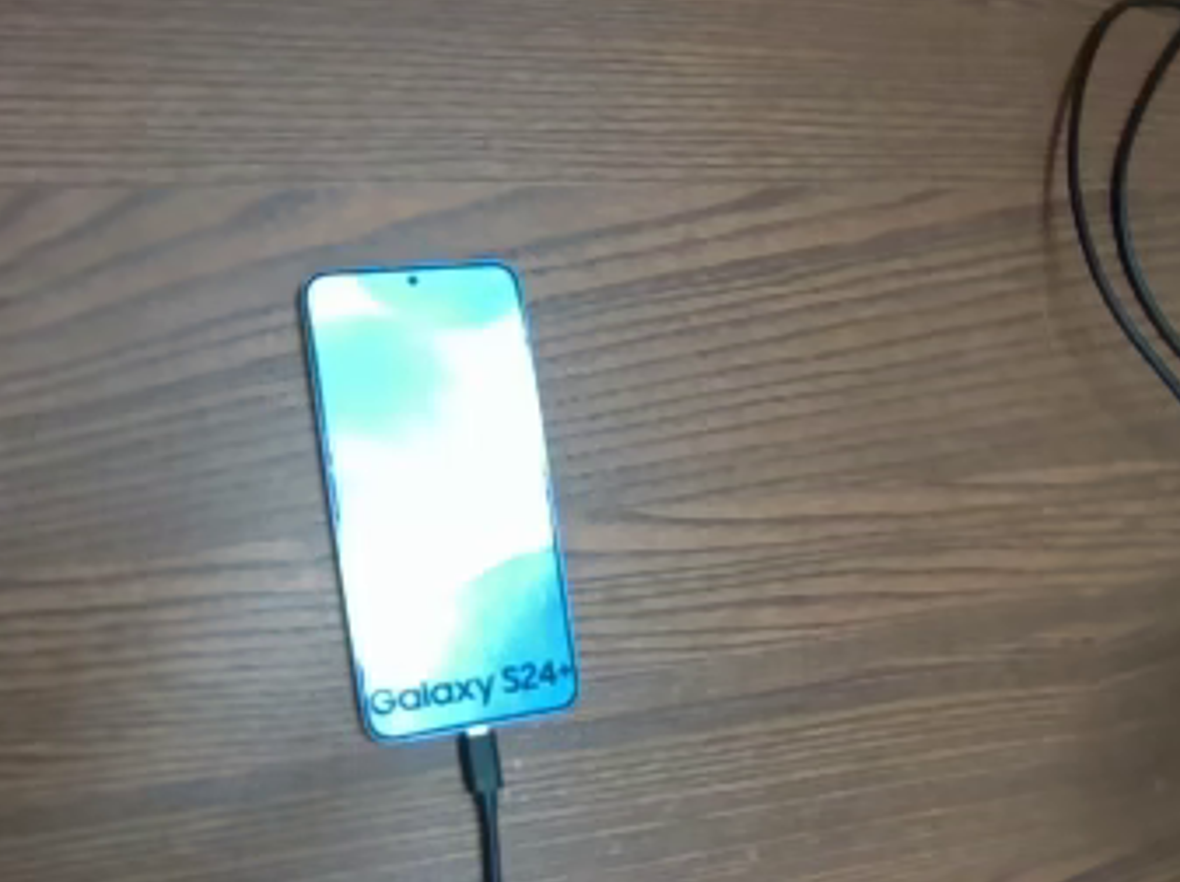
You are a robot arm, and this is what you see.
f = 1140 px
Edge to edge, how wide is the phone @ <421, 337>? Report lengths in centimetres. 7.5
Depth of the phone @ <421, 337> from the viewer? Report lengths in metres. 0.385
